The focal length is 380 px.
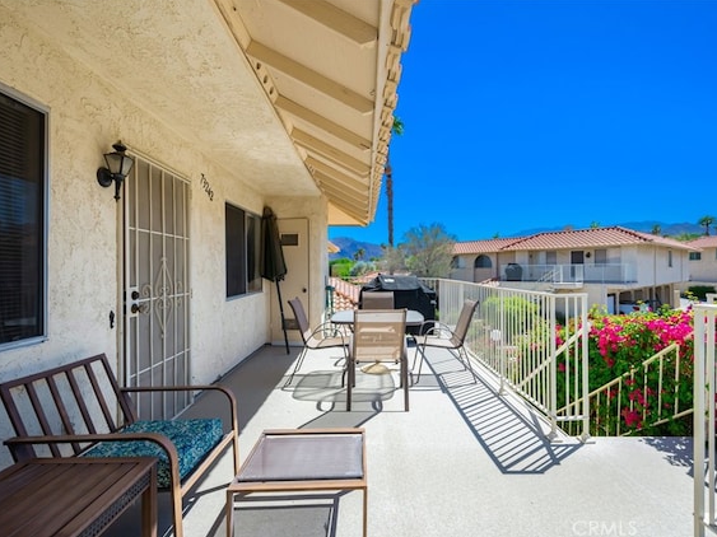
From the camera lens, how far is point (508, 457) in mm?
2651

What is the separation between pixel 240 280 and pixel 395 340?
2887mm

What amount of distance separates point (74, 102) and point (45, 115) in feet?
0.90

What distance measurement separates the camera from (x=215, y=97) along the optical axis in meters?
2.82

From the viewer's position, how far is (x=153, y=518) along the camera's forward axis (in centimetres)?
156

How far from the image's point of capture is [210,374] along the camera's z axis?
175 inches

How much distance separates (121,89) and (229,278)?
2.88m

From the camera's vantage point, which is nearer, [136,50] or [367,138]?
[136,50]

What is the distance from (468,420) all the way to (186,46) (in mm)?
3395

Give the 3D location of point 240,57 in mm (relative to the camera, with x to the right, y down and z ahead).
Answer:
(-691, -1237, 2279)

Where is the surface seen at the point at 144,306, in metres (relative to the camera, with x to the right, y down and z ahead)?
(-1.72, 0.30, 3.17)

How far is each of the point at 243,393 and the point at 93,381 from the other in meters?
1.98

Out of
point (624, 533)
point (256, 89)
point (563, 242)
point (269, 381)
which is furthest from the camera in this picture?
point (563, 242)

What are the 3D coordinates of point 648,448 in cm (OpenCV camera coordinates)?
(214, 133, 272)

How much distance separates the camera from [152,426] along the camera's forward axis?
2344 mm

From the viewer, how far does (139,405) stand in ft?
10.6

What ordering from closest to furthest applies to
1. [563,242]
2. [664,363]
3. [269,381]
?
[664,363] < [269,381] < [563,242]

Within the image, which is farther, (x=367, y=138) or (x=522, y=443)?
(x=367, y=138)

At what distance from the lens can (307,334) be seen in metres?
4.70

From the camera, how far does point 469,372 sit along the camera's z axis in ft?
15.9

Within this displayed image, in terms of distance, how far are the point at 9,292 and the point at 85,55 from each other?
1426 mm

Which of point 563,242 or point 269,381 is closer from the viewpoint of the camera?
point 269,381

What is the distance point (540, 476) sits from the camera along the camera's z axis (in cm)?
239
